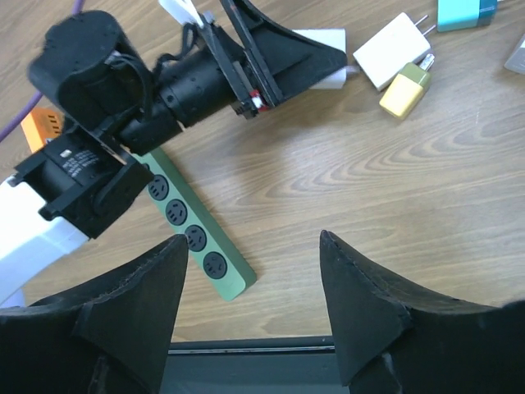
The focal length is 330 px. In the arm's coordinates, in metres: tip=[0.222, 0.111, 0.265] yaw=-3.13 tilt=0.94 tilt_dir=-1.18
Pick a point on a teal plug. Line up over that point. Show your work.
Teal plug: pixel (456, 14)
Spot straight below the gripper: (357, 210)
Offset right in the image: about 0.096 m
Offset up in the image: about 0.181 m
Image right, in the arm's axes = (cos(yaw), sin(yaw)) = (cos(-3.13), sin(-3.13)) = (-1.000, -0.012)
Image up, in the arm's axes = (-sin(yaw), cos(yaw)) = (0.012, -1.000)
Move = offset right * image right + offset up * image up = 0.096 * (-1.000, -0.012) + 0.181 * (0.012, -1.000) = (-0.094, -0.182) m
Goal = tip + move = (0.222, 0.111) + (-0.094, -0.182) = (0.128, -0.071) m
Length of the move = sqrt((-0.094)^2 + (-0.182)^2) = 0.205 m
Already lined up (within 0.02 m)? 0.205 >= 0.02, so no
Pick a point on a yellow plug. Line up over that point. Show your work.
Yellow plug: pixel (408, 86)
Spot straight below the gripper: (357, 210)
Offset right in the image: about 0.056 m
Offset up in the image: about 0.118 m
Image right, in the arm's axes = (cos(yaw), sin(yaw)) = (cos(-3.13), sin(-3.13)) = (-1.000, -0.012)
Image up, in the arm's axes = (-sin(yaw), cos(yaw)) = (0.012, -1.000)
Move = offset right * image right + offset up * image up = 0.056 * (-1.000, -0.012) + 0.118 * (0.012, -1.000) = (-0.055, -0.119) m
Goal = tip + move = (0.222, 0.111) + (-0.055, -0.119) = (0.167, -0.008) m
Length of the move = sqrt((-0.055)^2 + (-0.119)^2) = 0.131 m
Already lined up (within 0.02 m)? 0.131 >= 0.02, so no
